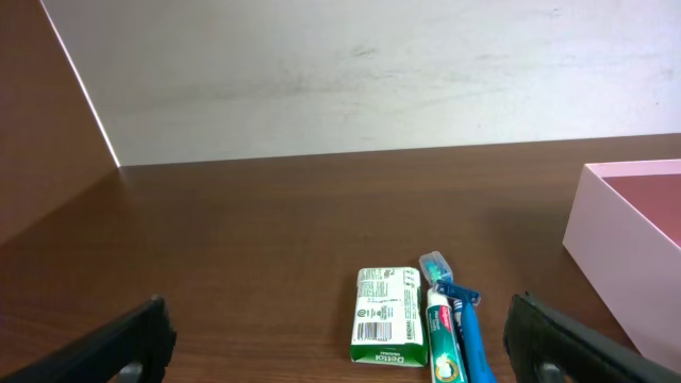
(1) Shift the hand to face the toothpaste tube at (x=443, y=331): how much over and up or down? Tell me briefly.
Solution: 7.8 cm to the right and 13.8 cm down.
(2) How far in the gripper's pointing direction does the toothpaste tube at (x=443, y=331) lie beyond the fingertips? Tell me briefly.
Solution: Approximately 11.8 cm.
